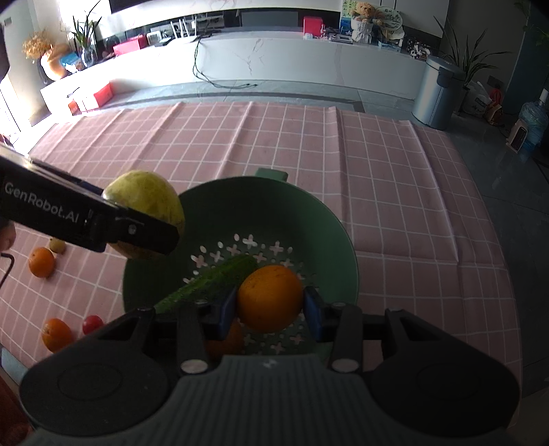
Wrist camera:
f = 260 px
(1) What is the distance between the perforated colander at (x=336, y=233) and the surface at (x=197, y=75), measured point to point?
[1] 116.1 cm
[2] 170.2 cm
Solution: 2
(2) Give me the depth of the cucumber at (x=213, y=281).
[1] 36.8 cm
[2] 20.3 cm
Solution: 2
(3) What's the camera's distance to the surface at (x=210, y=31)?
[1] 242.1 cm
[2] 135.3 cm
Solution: 2
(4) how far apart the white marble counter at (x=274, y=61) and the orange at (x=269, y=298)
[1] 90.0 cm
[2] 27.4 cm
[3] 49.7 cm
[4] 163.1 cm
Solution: 4
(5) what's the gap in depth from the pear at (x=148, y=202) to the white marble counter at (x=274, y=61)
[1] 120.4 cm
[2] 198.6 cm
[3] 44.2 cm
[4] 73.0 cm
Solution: 1
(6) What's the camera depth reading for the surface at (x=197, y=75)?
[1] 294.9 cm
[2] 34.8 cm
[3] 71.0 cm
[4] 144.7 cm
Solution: 4
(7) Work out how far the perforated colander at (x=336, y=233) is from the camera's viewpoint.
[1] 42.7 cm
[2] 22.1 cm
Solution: 2
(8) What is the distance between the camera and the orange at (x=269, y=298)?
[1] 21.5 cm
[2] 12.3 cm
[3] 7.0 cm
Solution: 2
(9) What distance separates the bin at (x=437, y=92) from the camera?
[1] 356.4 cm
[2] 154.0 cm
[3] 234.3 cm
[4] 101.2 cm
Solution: 4
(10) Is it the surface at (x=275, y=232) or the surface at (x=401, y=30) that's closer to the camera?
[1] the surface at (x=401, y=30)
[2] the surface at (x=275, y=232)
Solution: 2
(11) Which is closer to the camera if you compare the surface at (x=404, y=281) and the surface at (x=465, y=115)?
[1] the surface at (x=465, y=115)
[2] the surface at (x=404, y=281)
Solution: 2
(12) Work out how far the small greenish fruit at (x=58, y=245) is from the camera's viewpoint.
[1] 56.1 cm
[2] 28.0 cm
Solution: 2
